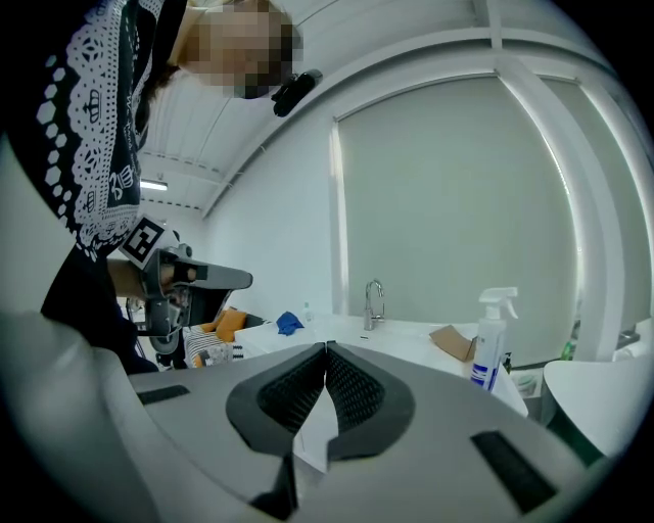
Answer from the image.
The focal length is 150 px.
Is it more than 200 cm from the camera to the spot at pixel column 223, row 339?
Nope.

